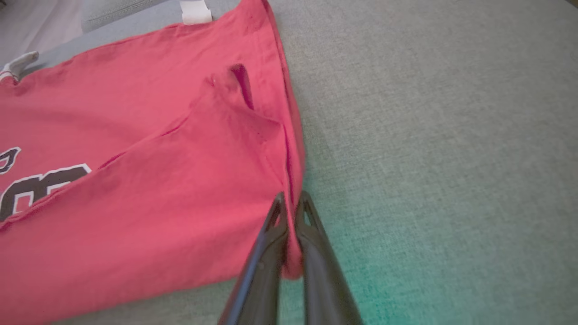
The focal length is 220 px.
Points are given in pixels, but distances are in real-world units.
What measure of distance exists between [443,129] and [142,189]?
0.593ft

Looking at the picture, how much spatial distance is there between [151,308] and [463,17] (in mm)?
297

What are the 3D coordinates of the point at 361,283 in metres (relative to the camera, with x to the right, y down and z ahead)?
(0.035, 0.050, 0.107)

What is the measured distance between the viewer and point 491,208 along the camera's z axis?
0.110m

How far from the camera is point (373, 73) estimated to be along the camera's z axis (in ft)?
0.499

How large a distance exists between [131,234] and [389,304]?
0.140 metres

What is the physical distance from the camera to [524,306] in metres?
0.094

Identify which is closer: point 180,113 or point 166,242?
point 166,242

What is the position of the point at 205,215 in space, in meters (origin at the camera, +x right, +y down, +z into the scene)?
(-0.045, 0.019, 0.121)

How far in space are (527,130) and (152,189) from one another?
8.66 inches

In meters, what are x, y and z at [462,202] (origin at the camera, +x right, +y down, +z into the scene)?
(0.090, 0.011, 0.114)

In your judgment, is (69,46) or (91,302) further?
(69,46)

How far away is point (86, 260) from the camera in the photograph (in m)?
0.119

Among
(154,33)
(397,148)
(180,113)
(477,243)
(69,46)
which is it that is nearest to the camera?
(477,243)

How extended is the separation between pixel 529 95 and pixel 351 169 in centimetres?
12.2

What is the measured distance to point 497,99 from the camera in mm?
132

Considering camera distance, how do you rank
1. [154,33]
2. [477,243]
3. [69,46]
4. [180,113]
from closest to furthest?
[477,243] < [180,113] < [154,33] < [69,46]

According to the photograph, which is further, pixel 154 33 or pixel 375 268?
pixel 154 33

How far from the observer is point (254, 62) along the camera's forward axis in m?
0.163

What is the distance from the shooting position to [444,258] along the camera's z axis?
0.348 ft

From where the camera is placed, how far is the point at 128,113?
0.162 metres

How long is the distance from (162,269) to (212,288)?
0.090 feet

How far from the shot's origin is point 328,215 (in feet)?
0.393
